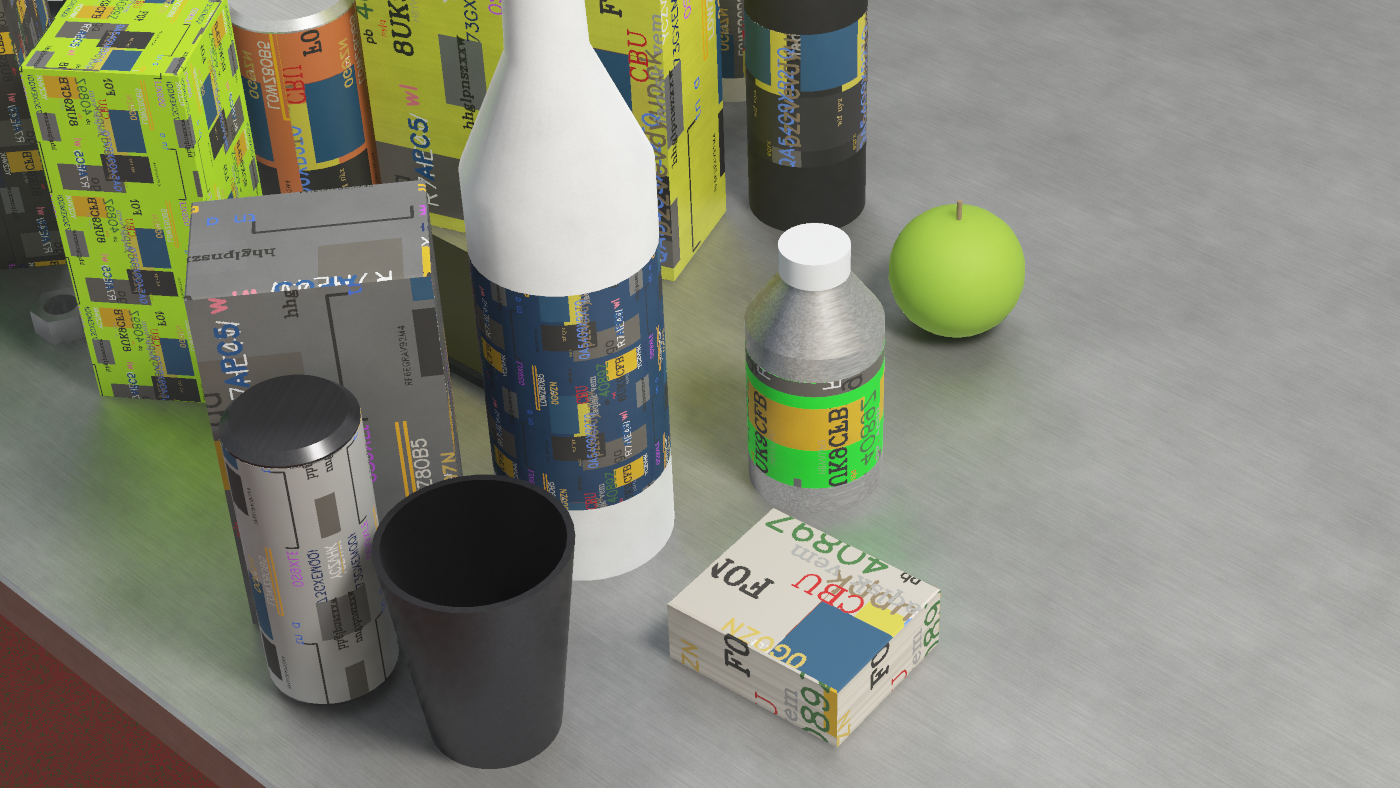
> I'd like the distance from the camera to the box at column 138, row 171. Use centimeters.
approximately 102.2 cm
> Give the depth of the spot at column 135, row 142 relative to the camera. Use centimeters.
approximately 101.2 cm
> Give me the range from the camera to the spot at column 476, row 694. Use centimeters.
approximately 88.6 cm
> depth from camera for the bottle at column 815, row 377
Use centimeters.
approximately 98.1 cm
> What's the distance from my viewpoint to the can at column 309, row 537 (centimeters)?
approximately 88.8 cm
